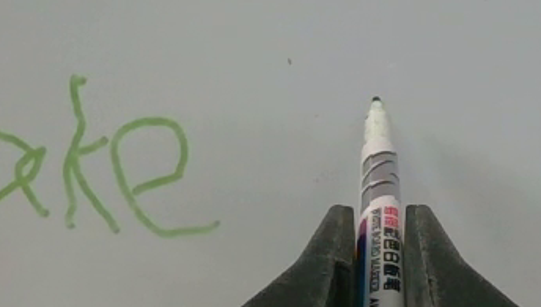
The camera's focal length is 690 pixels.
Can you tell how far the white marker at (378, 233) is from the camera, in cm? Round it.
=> 14cm
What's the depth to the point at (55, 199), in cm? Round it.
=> 28cm
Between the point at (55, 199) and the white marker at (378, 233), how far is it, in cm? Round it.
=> 17cm
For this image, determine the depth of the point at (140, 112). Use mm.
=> 263mm
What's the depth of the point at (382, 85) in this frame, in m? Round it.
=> 0.24m
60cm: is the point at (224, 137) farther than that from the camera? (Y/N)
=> N
